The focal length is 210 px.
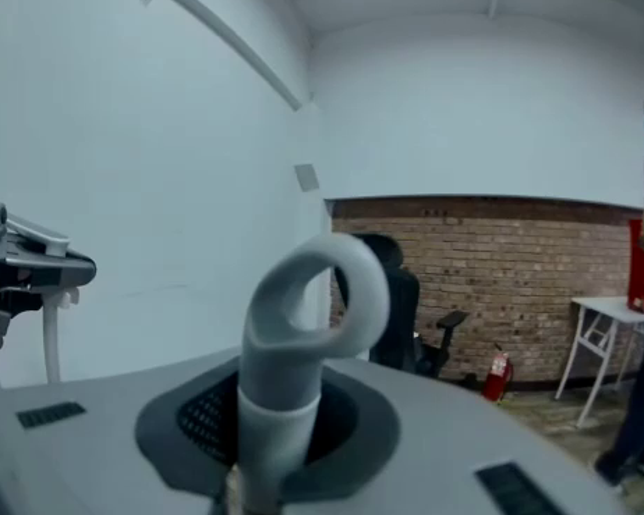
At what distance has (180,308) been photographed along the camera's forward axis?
0.66 metres

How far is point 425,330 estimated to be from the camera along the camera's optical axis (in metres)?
1.56

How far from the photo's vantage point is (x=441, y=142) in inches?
51.82

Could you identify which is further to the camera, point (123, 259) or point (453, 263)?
point (453, 263)

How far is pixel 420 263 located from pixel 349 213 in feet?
2.22

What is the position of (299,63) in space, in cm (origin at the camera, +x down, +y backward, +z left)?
(-159.7, -132.7, 11.0)

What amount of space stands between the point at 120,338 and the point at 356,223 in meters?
1.64

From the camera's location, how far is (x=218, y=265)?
33.10 inches

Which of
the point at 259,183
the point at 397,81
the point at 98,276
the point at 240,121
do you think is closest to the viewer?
the point at 98,276

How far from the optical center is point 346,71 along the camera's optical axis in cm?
146.2

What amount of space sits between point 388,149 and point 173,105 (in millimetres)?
1385

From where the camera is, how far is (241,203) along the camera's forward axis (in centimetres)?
96.2

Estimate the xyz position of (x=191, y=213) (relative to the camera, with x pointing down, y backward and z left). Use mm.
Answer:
(-164, -684, 491)

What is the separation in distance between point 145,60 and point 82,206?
560mm

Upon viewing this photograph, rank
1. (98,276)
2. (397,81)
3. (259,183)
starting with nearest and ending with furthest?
(98,276) < (259,183) < (397,81)

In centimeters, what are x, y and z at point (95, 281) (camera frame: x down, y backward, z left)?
(8.5, -37.0, 60.6)

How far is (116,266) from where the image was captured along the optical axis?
16.92 inches

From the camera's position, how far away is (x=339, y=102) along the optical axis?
1.50 m

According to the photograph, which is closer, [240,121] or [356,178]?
[240,121]

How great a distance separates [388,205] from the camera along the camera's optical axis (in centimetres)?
163.1

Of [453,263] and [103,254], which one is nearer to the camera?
[103,254]

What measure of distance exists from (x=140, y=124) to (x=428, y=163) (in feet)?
5.35

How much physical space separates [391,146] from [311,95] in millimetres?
864
